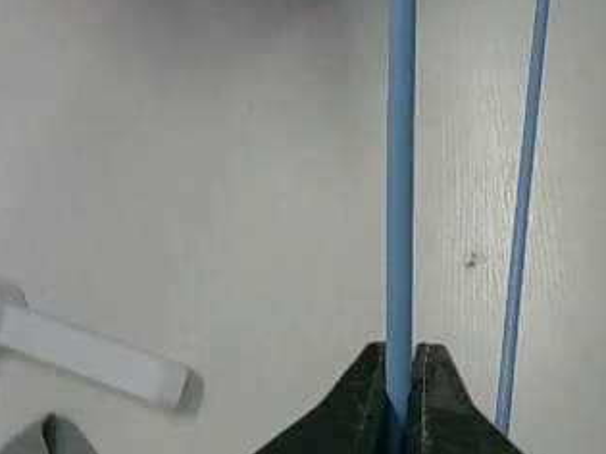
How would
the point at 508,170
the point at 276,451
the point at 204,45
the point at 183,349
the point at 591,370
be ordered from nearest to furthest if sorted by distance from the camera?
the point at 276,451, the point at 591,370, the point at 508,170, the point at 183,349, the point at 204,45

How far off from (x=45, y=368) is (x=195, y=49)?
0.261 metres

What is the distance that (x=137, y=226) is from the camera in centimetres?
57.8

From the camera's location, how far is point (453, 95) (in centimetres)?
50.7

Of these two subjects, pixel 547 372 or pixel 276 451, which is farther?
pixel 547 372

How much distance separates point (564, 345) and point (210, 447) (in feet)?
0.799

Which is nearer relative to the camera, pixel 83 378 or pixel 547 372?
pixel 547 372

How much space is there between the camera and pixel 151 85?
606mm

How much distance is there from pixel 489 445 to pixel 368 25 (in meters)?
0.487

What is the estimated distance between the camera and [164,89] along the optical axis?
60.0cm

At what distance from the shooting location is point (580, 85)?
1.553 feet

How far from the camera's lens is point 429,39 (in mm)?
524

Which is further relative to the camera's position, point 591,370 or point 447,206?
point 447,206

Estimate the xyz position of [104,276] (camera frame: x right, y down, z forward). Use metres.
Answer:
(-0.142, 0.037, 0.578)

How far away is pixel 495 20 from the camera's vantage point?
1.667 ft

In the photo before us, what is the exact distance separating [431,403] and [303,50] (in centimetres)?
48.0

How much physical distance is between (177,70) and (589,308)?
13.91 inches

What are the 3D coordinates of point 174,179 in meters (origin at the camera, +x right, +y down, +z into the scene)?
(-0.092, -0.033, 0.576)

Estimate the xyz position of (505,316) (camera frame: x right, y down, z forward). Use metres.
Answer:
(0.125, 0.056, 0.454)

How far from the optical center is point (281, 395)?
50.0cm

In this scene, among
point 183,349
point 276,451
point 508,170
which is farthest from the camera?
point 183,349

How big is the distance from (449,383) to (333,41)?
46.5cm

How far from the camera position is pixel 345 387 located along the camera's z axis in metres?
0.116
